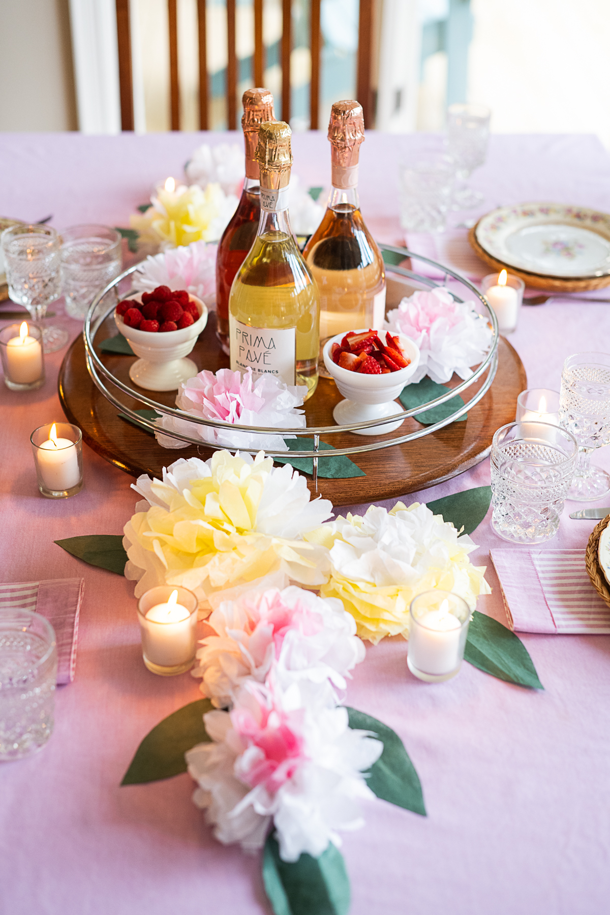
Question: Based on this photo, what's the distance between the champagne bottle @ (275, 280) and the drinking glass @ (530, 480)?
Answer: about 30.5 cm

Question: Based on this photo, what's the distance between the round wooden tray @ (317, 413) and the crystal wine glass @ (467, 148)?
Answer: about 64.9 cm

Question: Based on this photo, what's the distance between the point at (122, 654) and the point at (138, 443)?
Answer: about 25.6 cm

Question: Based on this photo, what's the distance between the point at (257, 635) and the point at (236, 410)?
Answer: about 26.3 cm

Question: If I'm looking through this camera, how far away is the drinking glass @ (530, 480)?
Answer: about 112.2 cm

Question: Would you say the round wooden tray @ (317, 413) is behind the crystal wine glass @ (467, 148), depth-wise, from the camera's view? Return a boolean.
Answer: false

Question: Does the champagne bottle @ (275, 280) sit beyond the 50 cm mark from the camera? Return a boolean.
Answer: true

